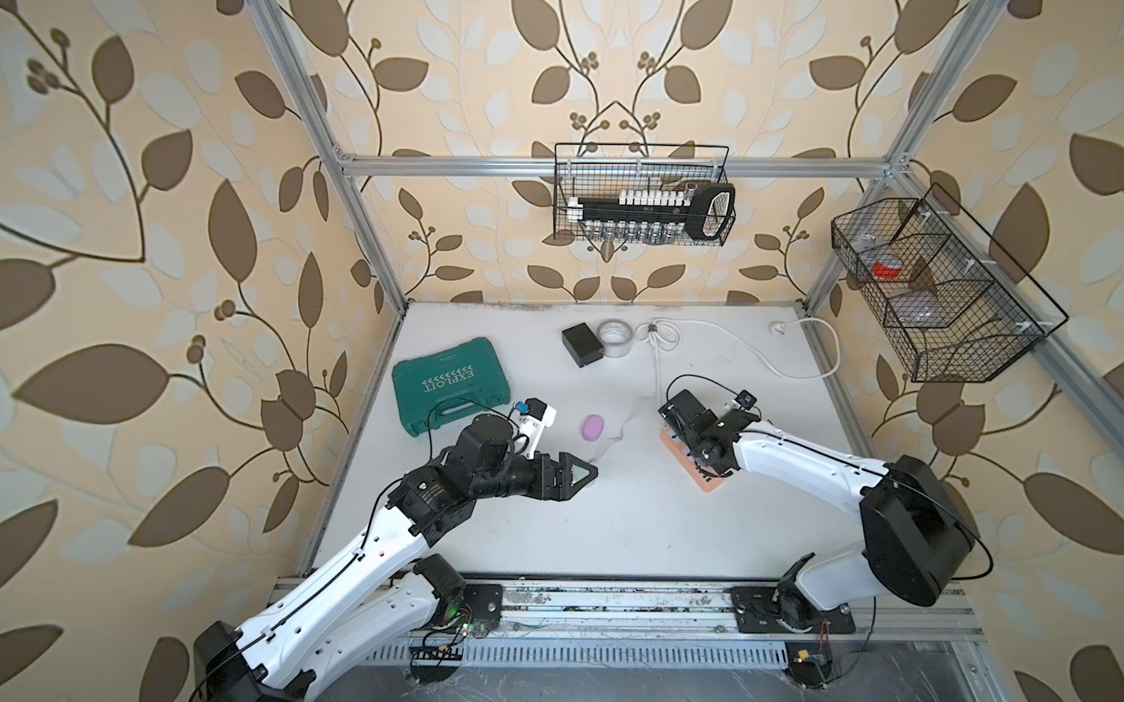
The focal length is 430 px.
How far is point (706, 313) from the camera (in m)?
1.215
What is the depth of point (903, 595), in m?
0.452
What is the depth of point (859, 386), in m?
1.063
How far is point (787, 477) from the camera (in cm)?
54.2
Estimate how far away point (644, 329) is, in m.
1.148
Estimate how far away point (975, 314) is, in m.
0.711
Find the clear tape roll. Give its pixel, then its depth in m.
(616, 336), 1.148 m
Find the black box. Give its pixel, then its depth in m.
(586, 348), 1.079 m
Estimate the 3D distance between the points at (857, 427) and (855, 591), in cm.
58.8
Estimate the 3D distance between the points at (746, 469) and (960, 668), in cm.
53.4
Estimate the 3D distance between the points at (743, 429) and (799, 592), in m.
0.268
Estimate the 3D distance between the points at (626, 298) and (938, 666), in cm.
97.1
